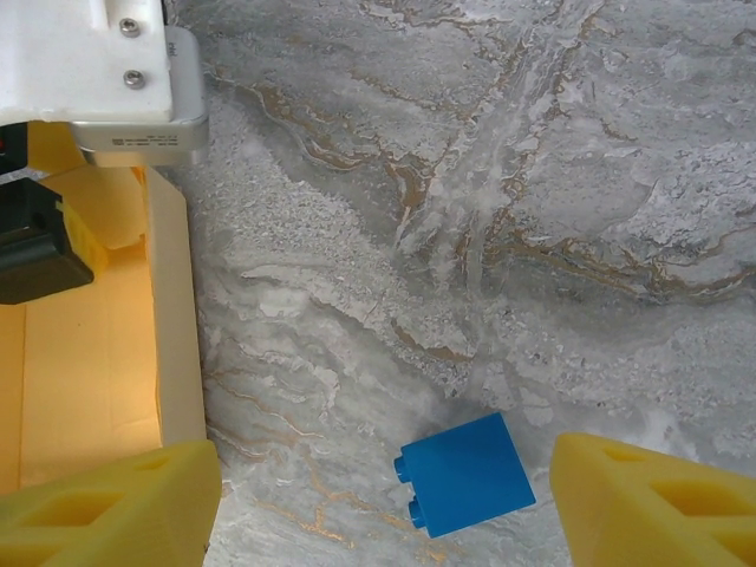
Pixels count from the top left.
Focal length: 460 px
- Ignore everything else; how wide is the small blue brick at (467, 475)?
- Best guess: 4 cm.
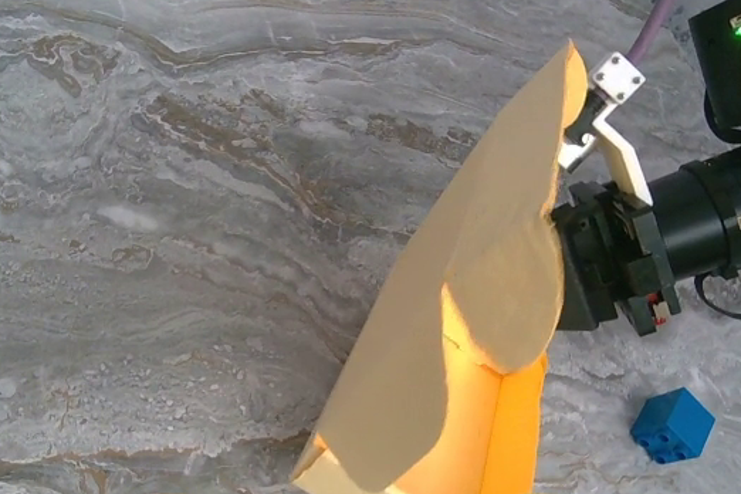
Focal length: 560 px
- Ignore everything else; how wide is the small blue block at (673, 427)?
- Best guess: 5 cm.
